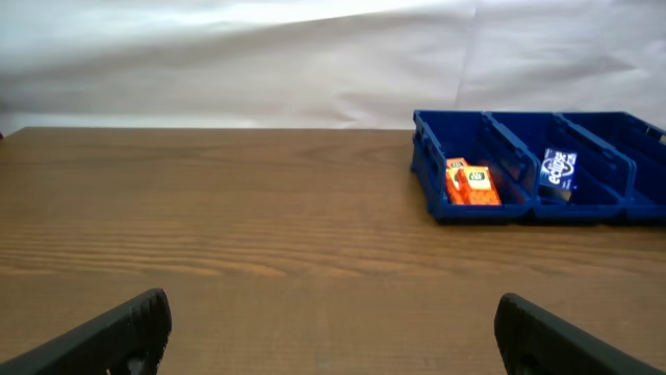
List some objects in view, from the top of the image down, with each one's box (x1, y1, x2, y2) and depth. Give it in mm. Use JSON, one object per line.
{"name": "blue plastic bin", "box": [411, 110, 538, 221], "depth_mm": 467}
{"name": "blue plastic bin", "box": [561, 113, 666, 221], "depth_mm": 435}
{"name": "blue plastic bin", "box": [489, 113, 635, 222], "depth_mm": 374}
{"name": "blue eclipse gum box", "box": [539, 148, 578, 192], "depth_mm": 364}
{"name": "orange box", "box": [445, 158, 468, 204], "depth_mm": 418}
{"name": "orange box", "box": [457, 166, 502, 205], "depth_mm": 384}

